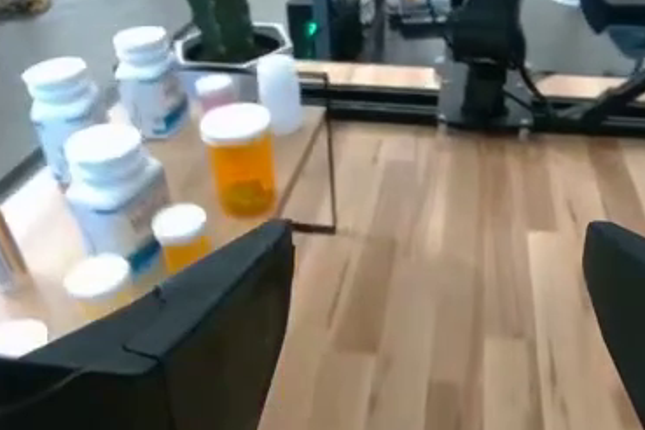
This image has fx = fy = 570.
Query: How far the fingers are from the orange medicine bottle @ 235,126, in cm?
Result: 28.0 cm in a straight line.
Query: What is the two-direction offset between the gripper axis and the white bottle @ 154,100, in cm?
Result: You'd move 21.1 cm left and 6.3 cm down.
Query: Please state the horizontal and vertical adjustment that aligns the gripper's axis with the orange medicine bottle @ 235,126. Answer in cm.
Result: It's 11.7 cm left and 5.4 cm down.
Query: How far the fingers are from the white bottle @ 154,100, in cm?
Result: 41.1 cm in a straight line.
